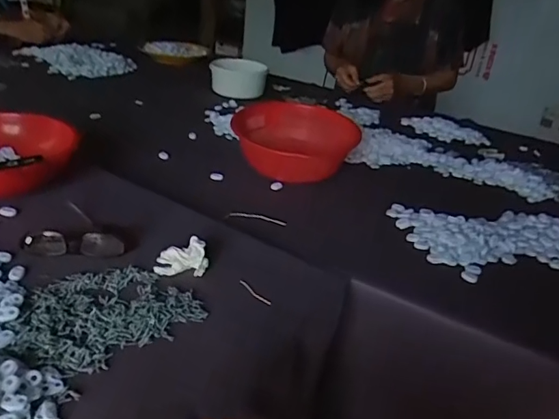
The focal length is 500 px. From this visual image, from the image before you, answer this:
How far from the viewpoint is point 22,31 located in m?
1.581

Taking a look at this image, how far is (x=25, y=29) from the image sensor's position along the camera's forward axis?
1584 mm

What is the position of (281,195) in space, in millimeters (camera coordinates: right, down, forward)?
(3, -25, 873)

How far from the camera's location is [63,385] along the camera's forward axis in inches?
17.56

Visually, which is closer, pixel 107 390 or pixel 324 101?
pixel 107 390

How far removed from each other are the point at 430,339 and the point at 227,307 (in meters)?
0.266

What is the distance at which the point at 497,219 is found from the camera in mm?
833

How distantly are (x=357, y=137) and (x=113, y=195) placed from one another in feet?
1.503

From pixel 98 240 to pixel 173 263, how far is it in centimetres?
11.1

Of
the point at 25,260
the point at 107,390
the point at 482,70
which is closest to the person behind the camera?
the point at 107,390

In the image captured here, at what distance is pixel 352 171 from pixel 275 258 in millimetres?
387

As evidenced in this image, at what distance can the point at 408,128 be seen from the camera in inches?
50.38

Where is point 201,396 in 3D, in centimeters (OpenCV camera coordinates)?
(-7.3, 17.3, 46.0)

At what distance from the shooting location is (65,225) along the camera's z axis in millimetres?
676

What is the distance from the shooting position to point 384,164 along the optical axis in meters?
1.047

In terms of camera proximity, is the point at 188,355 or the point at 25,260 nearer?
the point at 188,355

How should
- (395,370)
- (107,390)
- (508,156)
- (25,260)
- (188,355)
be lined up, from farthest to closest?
(508,156), (395,370), (25,260), (188,355), (107,390)

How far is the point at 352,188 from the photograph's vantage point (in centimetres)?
90.7

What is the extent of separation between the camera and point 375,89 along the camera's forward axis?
141.7cm

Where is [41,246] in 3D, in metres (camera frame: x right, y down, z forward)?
(-0.300, 0.046, 0.624)

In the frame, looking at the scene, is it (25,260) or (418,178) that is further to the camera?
(418,178)

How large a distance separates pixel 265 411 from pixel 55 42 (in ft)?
5.102

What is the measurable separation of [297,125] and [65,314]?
0.611m
